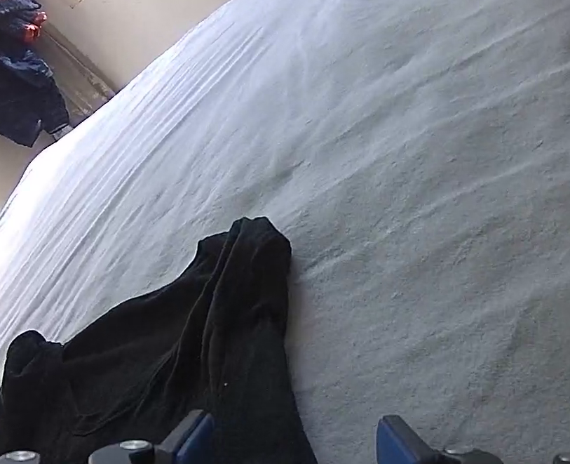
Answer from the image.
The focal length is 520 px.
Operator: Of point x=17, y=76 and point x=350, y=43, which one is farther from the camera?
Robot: point x=17, y=76
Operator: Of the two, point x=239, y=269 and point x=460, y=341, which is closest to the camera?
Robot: point x=460, y=341
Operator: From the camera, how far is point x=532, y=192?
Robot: 188 millimeters
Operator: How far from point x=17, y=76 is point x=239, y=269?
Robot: 2350 millimeters
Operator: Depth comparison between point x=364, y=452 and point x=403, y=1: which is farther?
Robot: point x=403, y=1
